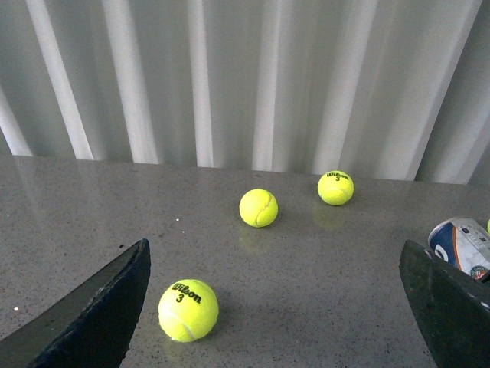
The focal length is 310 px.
- Across, is the Wilson ball at <187, 308> bigger than 1 inch?
- yes
